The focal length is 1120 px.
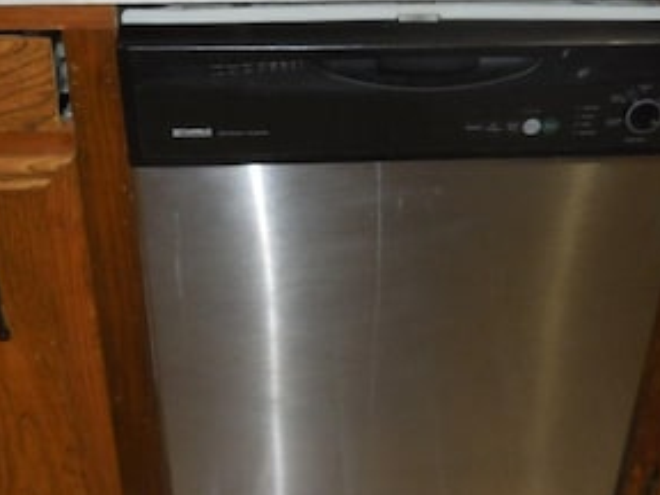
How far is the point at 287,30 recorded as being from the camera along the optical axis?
3.83ft

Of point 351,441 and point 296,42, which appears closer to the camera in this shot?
point 296,42

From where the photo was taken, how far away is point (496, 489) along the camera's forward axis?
5.14 feet

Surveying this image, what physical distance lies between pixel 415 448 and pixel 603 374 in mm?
269

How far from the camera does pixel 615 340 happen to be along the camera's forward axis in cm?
141

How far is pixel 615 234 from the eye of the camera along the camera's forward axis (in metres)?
1.31

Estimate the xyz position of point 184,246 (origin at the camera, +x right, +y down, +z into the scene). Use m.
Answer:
(-0.16, 0.00, 1.28)

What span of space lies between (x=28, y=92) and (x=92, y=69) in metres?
0.07

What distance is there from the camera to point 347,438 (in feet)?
4.84

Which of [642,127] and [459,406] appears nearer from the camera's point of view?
[642,127]

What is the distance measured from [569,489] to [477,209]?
517 millimetres

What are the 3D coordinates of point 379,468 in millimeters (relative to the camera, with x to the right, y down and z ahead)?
(68, 299, 1517)

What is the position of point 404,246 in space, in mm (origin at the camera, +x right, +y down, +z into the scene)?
(87, -1, 1297)

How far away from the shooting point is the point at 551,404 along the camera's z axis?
1470mm

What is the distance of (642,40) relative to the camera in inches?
46.5

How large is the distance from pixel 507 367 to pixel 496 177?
289 mm

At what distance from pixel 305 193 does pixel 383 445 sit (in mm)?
419

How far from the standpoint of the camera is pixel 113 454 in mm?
1433

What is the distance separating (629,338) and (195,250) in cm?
56

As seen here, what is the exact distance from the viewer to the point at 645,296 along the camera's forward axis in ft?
4.50
